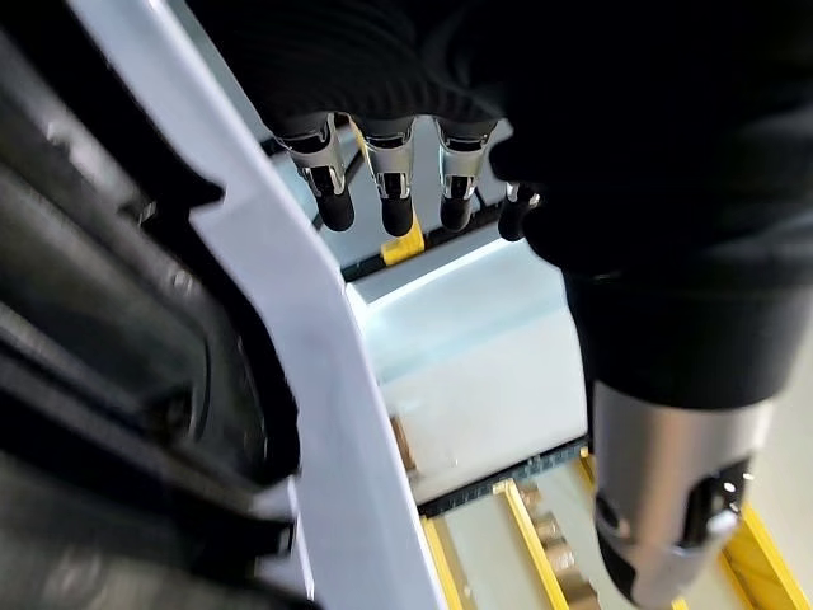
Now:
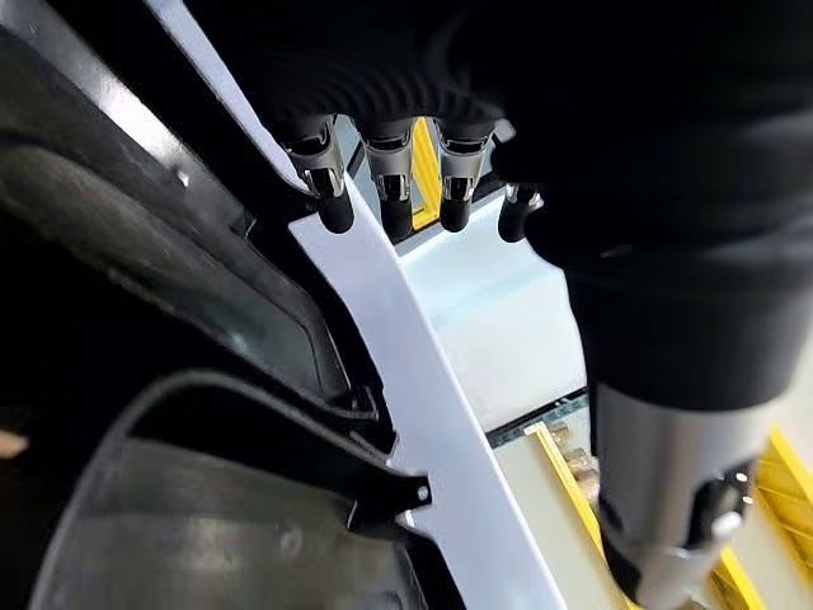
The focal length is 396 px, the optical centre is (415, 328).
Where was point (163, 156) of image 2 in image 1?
[58, 136]
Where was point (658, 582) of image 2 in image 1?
on the gripper
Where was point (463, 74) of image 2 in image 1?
on the gripper
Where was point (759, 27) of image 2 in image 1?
on the gripper
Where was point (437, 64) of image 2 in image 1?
on the gripper
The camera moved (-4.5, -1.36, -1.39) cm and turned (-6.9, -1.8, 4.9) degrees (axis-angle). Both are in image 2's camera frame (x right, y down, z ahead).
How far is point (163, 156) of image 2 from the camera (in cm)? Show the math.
Match in image 1: (58, 136)
Lens distortion: small
Corrected for the turn = (58, 136) rotated by (6.9, 1.8, -4.9) degrees = (41, 113)
Disparity in x = 41 - 163 = -122 px
Pixels from centre = 41 - 415 = -374 px
Depth = (focal length * move right - pixels from centre * move ahead) / disparity = (396 * (-4.5) - (-374) * (-1.39)) / (-122) = (-1782 - 519.86) / (-122) = -2301.86 / (-122) = 18.9 cm
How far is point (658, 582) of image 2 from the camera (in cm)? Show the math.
Match in image 1: it moves with the camera, so can't triangulate
Depth ~ 9.3 cm
